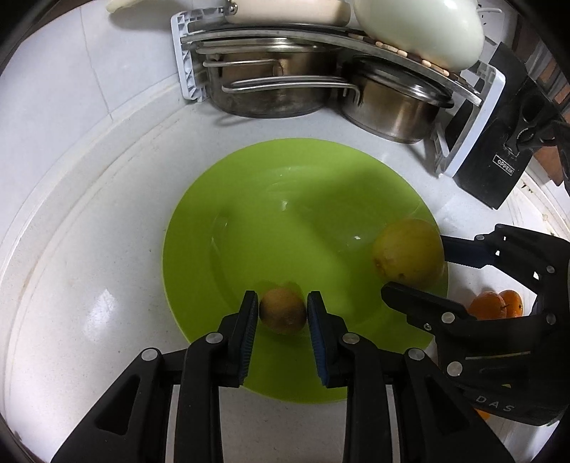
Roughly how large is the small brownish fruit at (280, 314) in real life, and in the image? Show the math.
Actual span: about 2.4 cm
Endpoints: (269, 328), (297, 294)
Apparent span = sqrt((297 - 269)^2 + (328 - 294)^2) = 44 px
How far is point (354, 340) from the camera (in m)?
0.08
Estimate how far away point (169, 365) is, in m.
0.06
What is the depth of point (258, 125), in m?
0.25
